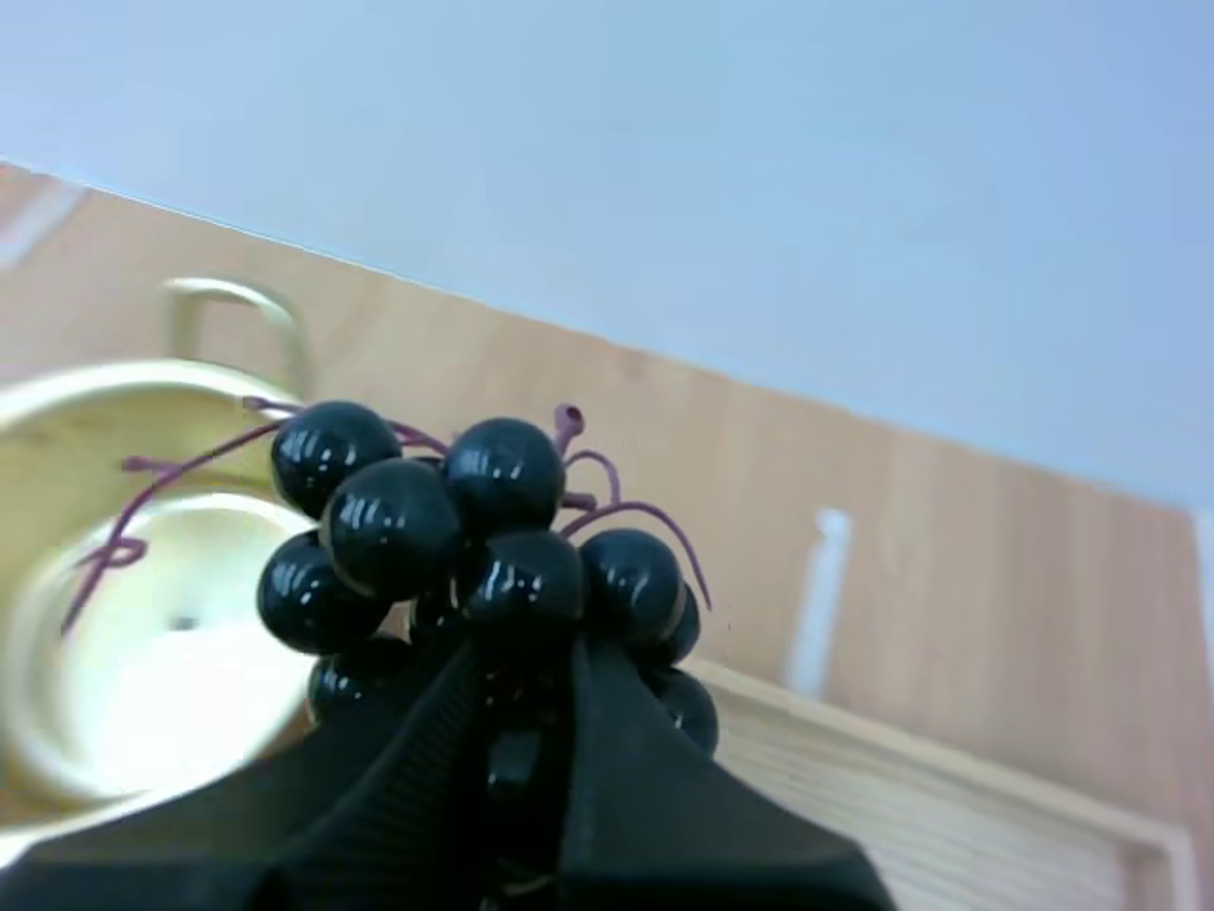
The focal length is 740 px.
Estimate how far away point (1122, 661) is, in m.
0.289
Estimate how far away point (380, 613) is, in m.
0.117
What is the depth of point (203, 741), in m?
0.196
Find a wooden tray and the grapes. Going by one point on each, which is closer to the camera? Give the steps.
Wooden tray: pixel (947, 807), depth ≈ 25.3 cm
Grapes: pixel (444, 522), depth ≈ 11.1 cm
Comparison: 11.1 < 25.3
Closer to the camera: grapes
